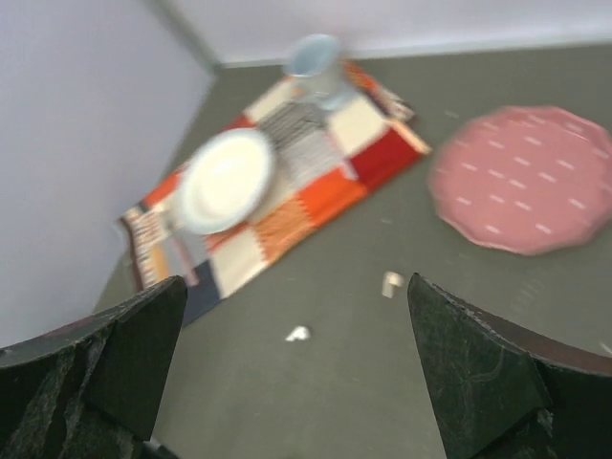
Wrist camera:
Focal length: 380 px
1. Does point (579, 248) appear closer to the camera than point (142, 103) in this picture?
yes
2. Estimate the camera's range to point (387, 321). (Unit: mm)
around 462 millimeters
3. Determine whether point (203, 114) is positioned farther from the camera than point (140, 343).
yes
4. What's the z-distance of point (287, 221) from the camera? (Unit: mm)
around 587 millimeters
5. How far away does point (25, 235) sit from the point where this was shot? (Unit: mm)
around 658 millimeters
